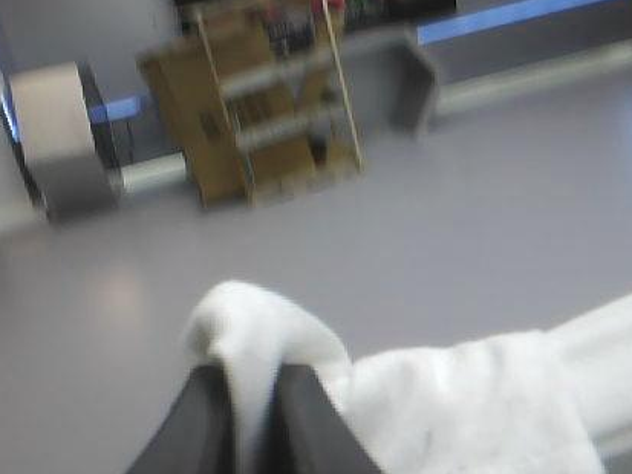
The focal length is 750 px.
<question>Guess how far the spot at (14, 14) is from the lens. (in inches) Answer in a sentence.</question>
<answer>In camera coordinates, the spot at (14, 14) has a depth of 167.9 in.</answer>
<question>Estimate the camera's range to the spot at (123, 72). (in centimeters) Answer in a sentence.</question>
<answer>The depth of the spot at (123, 72) is 446.1 cm.</answer>
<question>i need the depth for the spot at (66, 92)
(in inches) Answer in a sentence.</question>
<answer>From the viewpoint of this photo, the spot at (66, 92) is 167.8 in away.</answer>
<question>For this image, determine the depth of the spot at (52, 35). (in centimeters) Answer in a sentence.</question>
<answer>The spot at (52, 35) appears at a camera distance of 433.6 cm.</answer>
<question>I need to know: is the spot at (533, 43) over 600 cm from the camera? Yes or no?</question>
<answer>No</answer>
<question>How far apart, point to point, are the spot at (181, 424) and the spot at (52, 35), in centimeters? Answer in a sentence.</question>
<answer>The Euclidean distance from the spot at (181, 424) to the spot at (52, 35) measures 466.9 cm.</answer>
